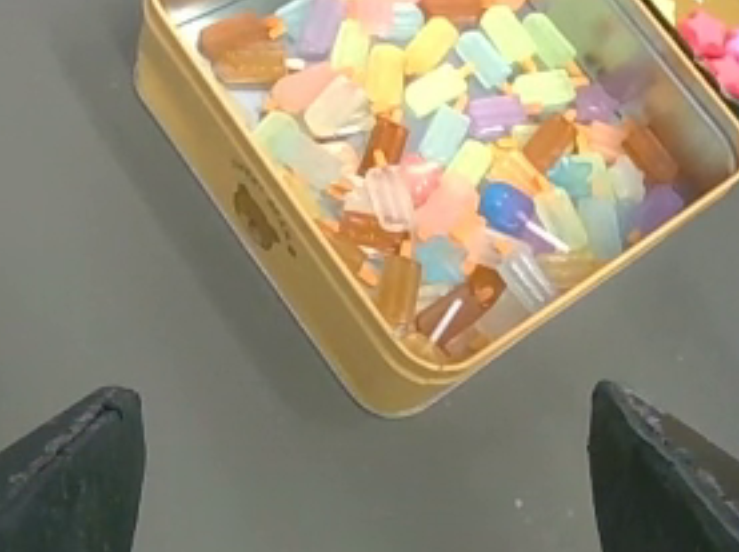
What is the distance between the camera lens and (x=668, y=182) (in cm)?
45.3

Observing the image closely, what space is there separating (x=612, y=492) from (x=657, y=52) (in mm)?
334

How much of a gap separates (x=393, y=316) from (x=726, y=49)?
219mm

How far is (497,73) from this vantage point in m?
0.452

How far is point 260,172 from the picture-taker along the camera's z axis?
358 millimetres

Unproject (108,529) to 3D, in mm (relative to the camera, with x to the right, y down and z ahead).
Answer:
(-33, 32, 131)

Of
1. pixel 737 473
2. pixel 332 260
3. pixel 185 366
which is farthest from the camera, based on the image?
pixel 185 366

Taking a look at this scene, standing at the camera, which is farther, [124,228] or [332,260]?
[124,228]

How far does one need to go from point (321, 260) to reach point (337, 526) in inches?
3.76

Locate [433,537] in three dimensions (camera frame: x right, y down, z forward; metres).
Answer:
(0.023, 0.094, 0.377)

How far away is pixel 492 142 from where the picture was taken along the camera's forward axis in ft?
1.443

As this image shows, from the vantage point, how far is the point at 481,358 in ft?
1.139

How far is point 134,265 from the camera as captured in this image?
0.383 m

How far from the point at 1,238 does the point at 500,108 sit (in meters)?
0.210

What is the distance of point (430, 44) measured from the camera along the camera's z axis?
0.448 meters

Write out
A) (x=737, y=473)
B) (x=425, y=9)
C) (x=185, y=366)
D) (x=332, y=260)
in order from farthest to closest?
(x=425, y=9) → (x=185, y=366) → (x=332, y=260) → (x=737, y=473)

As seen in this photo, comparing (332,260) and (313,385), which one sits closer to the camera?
(332,260)

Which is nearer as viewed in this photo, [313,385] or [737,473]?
[737,473]

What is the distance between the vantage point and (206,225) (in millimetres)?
397

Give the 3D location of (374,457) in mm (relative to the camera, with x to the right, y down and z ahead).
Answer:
(2, 66, 382)

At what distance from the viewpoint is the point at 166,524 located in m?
0.352

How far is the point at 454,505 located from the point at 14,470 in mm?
292

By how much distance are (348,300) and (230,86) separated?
0.114m
